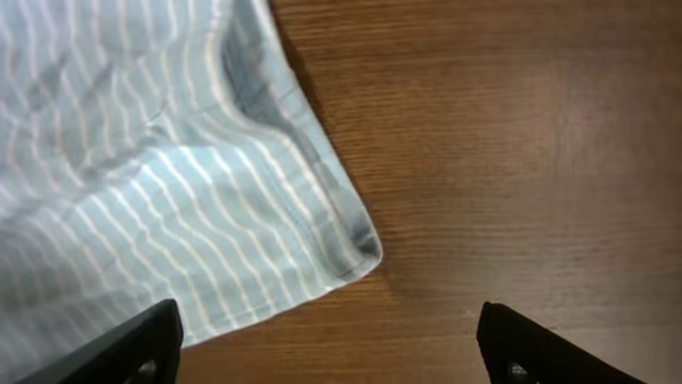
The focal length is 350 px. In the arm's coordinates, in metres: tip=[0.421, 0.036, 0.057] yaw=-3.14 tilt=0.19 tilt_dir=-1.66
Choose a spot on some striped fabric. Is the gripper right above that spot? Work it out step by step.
Striped fabric: at (178, 196)
Spot straight below the gripper: (335, 231)
Offset right in the image ≈ -0.072 m
Offset up in the image ≈ 0.015 m
Image right, in the arm's axes = (cos(yaw), sin(yaw)) = (cos(-3.14), sin(-3.14)) = (-1.000, -0.002)
Image up, in the arm's axes = (-sin(yaw), cos(yaw)) = (0.002, -1.000)
Move = offset right × image right + offset up × image up = -0.072 × (-1.000, -0.002) + 0.015 × (0.002, -1.000) = (0.072, -0.015) m
Goal = tip + move = (0.421, 0.036) + (0.072, -0.015) = (0.493, 0.021) m
Length of the move = √(0.072² + (-0.015)²) = 0.074 m
Lined up (within 0.02 m)? 0.074 ≥ 0.02, so no
